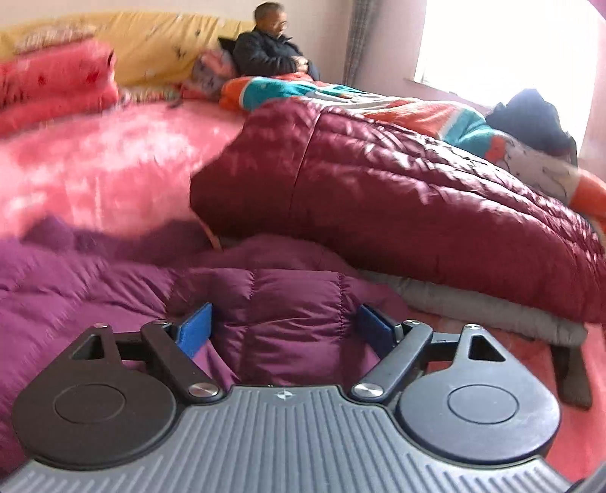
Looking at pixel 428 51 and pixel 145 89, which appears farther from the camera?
pixel 428 51

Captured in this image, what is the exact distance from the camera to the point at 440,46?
1444mm

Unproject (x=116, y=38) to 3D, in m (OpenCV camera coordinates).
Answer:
(-0.892, -1.047, 0.880)

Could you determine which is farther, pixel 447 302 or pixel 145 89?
pixel 145 89

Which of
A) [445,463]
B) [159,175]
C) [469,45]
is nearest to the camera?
[445,463]

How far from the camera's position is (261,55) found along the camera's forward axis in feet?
3.382

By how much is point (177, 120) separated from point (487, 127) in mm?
848

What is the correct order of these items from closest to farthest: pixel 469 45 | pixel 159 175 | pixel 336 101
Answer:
pixel 159 175, pixel 336 101, pixel 469 45

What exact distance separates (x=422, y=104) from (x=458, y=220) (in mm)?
661

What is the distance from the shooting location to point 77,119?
2.251 feet

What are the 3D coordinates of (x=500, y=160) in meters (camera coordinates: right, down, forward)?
(0.453, -0.197, 0.482)

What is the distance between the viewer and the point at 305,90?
782 millimetres

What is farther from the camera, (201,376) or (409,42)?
(409,42)

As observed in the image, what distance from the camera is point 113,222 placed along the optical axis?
0.847 ft

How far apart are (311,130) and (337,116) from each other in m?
0.041

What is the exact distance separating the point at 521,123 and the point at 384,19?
71.96 inches

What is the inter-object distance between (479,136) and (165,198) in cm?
67.4

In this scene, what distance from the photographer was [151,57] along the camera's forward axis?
41.75 inches

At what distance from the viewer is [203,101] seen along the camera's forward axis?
3.560 ft

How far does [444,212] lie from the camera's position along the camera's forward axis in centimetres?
17.5

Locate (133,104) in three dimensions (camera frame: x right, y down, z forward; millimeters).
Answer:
(-678, -602, 918)

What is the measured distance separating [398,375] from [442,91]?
6.981ft

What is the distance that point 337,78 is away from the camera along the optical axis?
200.2 centimetres
